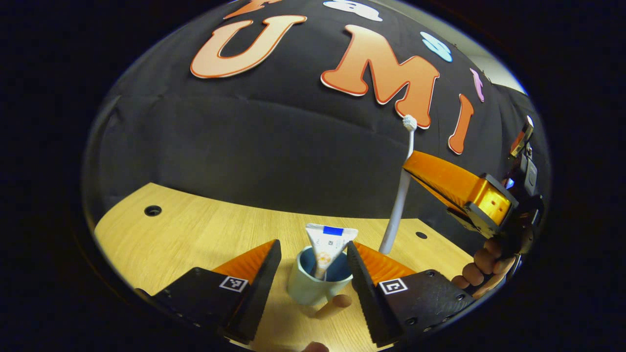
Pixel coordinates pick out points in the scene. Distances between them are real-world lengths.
### What's the straight distance from point [317, 86] over to point [364, 273]?
0.400 metres

### Which one is closer up, point [209, 94] or point [388, 200]?
point [209, 94]

### What distance is point [202, 249] from the camera at?
0.188 metres

### How far does the camera sit from point [188, 218]?
0.247 metres

### Is point [317, 86] further away from the camera than point [364, 273]? Return a boolean.
true

### Tell me the distance between the camera and point [304, 82].
0.308 metres

### What is the Euclidean distance between point [304, 82] and point [188, 218]?
0.438 metres

